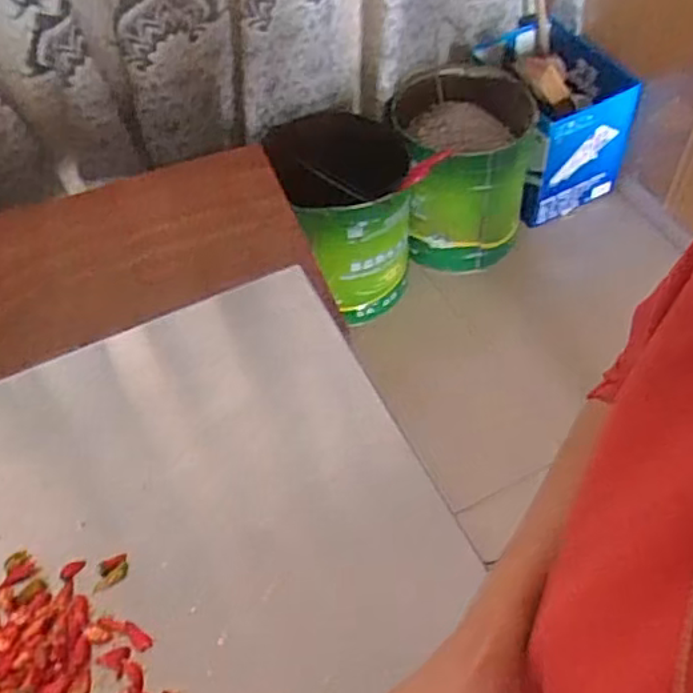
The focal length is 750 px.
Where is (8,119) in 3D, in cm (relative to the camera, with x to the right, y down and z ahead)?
(-49.0, -33.0, 109.4)

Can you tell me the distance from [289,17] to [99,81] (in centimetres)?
30.6

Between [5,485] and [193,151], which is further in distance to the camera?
[193,151]

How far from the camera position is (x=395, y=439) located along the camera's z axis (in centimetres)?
55.4

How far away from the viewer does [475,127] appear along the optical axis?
4.460 ft

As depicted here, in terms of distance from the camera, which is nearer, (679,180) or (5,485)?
(5,485)

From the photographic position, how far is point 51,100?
114.2 centimetres

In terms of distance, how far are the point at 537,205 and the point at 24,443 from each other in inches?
45.54

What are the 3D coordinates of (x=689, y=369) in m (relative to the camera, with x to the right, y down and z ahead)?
(0.126, 0.009, 0.273)

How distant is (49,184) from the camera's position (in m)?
1.250

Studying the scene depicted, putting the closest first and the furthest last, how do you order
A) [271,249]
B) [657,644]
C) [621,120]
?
1. [657,644]
2. [271,249]
3. [621,120]

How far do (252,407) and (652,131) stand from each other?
1154mm

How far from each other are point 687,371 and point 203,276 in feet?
2.894

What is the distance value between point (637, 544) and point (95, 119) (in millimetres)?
1071

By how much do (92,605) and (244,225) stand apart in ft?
2.233

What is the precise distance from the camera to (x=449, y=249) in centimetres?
143.8

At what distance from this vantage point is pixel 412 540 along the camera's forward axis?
0.500 meters

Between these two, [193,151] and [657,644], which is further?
[193,151]

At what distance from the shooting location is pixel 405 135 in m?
1.365

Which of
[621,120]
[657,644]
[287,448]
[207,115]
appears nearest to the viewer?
[657,644]

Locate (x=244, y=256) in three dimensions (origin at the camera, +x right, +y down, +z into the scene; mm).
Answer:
(-148, -130, 1088)

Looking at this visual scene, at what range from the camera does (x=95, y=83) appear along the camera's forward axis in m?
1.101

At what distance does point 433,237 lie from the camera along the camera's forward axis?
1.406m
